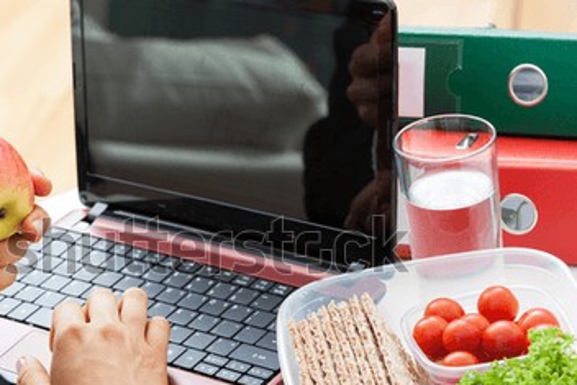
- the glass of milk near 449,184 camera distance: 145.4 centimetres.
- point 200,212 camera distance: 158.3 centimetres.
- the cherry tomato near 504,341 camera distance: 134.6 centimetres.
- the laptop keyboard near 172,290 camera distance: 151.3 centimetres.
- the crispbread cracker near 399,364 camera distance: 132.9 centimetres.
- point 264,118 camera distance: 151.3 centimetres.
